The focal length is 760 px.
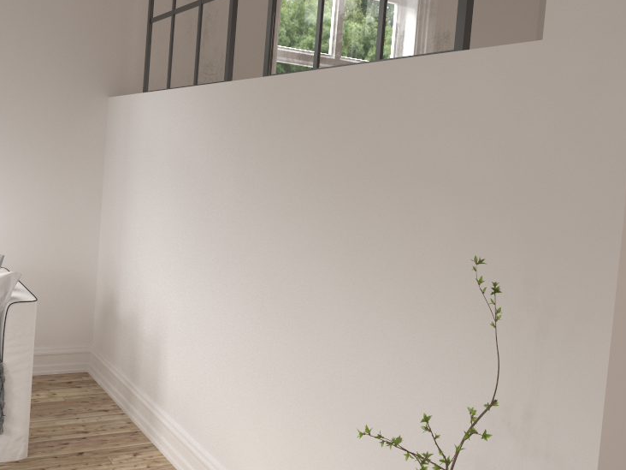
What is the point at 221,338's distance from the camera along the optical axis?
9.12 feet

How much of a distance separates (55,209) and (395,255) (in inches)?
107

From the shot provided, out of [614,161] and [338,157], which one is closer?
[614,161]

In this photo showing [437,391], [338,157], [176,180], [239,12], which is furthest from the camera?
[239,12]

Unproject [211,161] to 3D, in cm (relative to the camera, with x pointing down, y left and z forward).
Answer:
(-28, 39, 290)

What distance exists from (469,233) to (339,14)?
1015 mm

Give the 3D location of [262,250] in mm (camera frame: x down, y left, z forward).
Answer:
(51, 169, 2515)

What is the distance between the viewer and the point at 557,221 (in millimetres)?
1456

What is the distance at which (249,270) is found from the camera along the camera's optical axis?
2.59 metres

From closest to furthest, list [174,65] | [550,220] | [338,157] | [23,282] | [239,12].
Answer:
[550,220] < [338,157] < [174,65] < [23,282] < [239,12]

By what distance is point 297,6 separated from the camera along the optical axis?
8.53ft

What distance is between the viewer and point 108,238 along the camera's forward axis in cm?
408

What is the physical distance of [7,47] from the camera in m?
3.86

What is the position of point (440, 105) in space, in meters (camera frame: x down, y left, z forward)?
(-0.30, -0.30, 1.75)

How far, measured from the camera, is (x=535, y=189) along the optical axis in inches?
59.2

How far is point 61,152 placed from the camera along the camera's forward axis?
4.06m

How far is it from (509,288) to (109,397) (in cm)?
280

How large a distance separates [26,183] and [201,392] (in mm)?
1756

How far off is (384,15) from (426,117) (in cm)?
50

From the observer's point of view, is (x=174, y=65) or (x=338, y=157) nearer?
(x=338, y=157)

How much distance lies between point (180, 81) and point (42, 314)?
5.05ft

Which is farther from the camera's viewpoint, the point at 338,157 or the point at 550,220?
the point at 338,157

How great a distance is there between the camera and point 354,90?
2064mm
